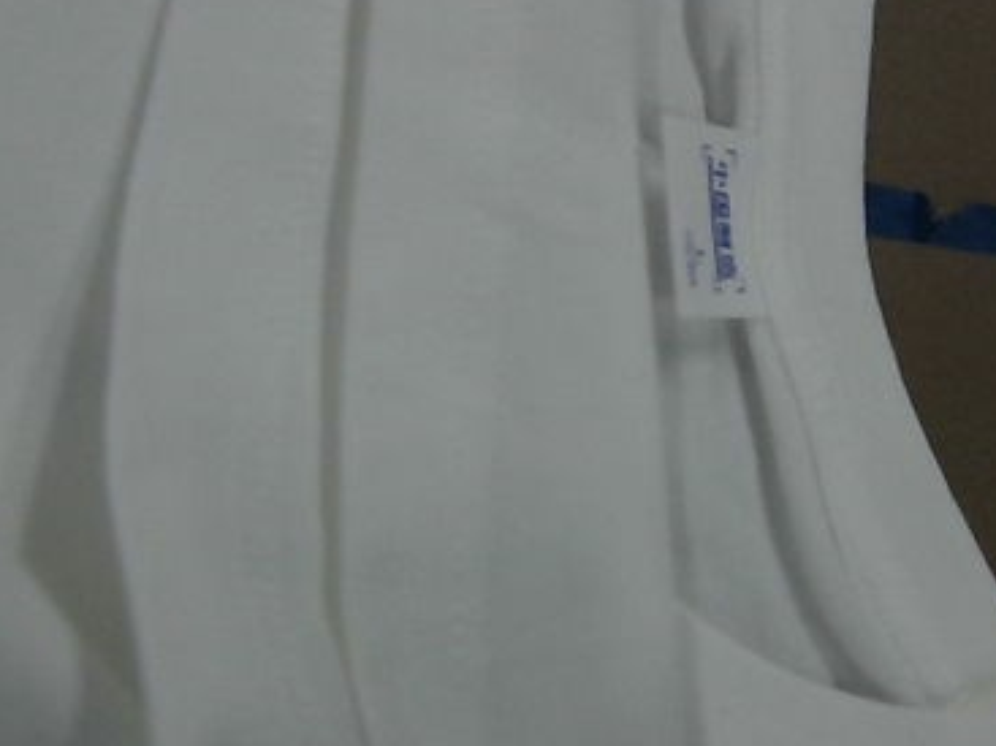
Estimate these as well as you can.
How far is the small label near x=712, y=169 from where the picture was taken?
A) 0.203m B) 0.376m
A

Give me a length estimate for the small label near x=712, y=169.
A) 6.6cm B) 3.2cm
B

